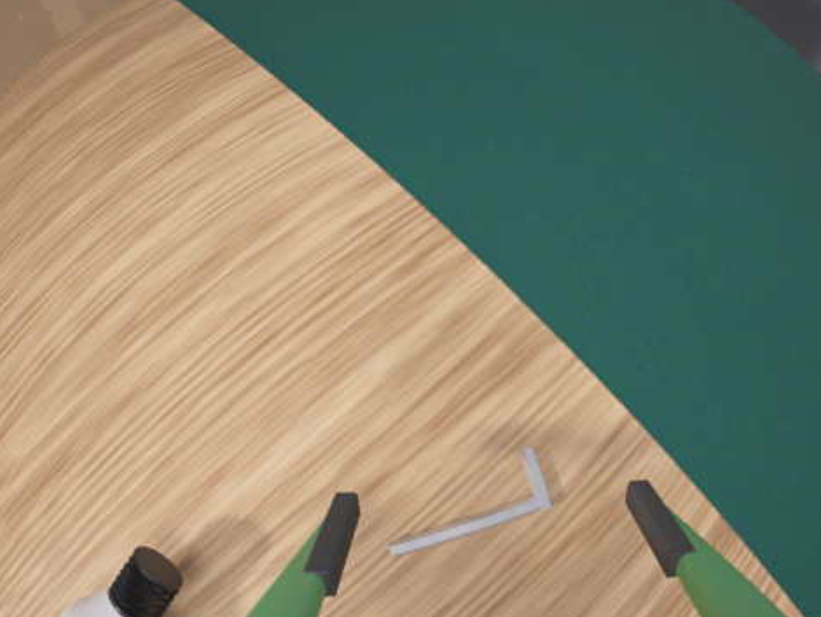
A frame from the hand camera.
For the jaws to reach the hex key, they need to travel 0.00 metres to the left, 0.03 metres down and 0.03 metres forward.
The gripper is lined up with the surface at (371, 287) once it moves 0.05 metres to the left and 0.06 metres up.
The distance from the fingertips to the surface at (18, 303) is 0.32 metres.
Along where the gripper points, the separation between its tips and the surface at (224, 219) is 0.11 metres.
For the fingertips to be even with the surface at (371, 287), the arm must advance 0.09 metres.
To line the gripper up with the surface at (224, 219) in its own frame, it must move 0.10 metres up.
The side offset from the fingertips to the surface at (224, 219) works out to 0.14 metres to the left.
